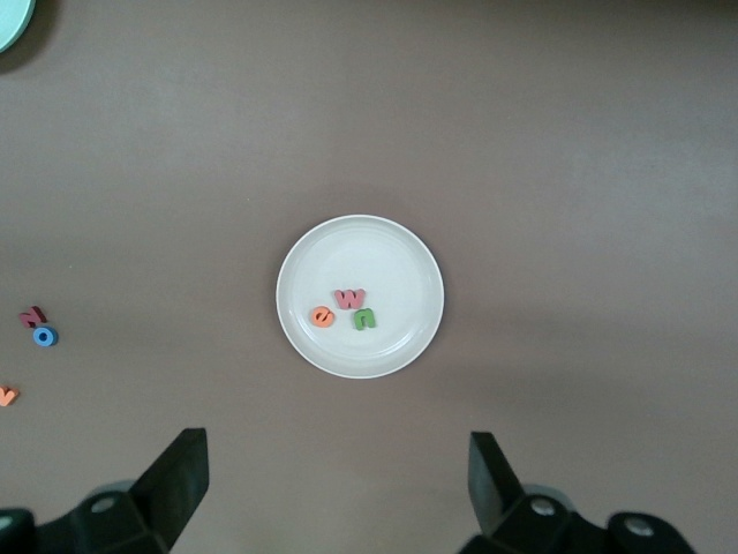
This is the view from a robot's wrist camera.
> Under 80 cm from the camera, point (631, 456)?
Yep.
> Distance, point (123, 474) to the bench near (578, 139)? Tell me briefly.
~72.5 cm
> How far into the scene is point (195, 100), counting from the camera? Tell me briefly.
51.3 cm or so.
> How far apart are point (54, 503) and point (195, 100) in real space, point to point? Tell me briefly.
Around 57.5 cm, point to point.
